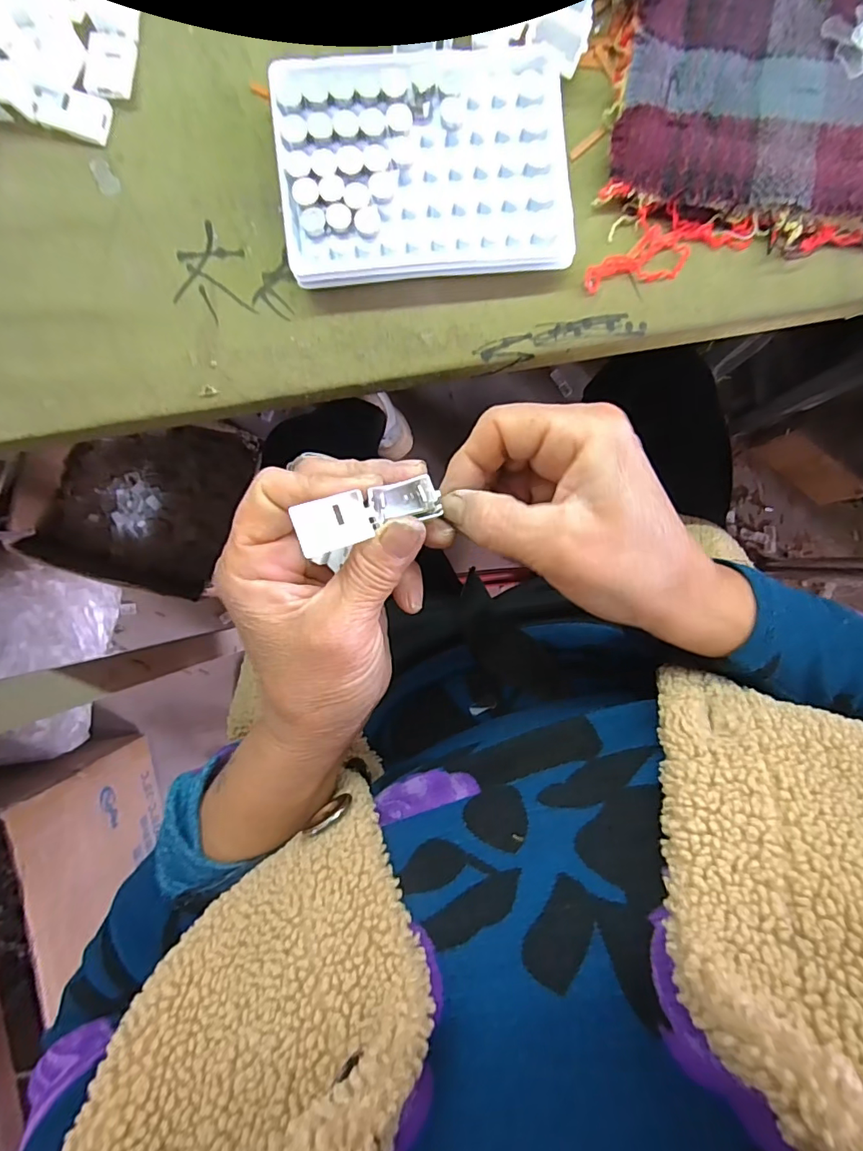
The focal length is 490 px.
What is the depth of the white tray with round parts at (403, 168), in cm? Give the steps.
Endpoints: (277, 168), (568, 168)
Real size ≈ 13.3 cm
Size in pixels = 568 − 277 = 291 px
Distance from the camera = focal length × real size / size in pixels = 490 × 13.3 / 291 = 22.4 cm
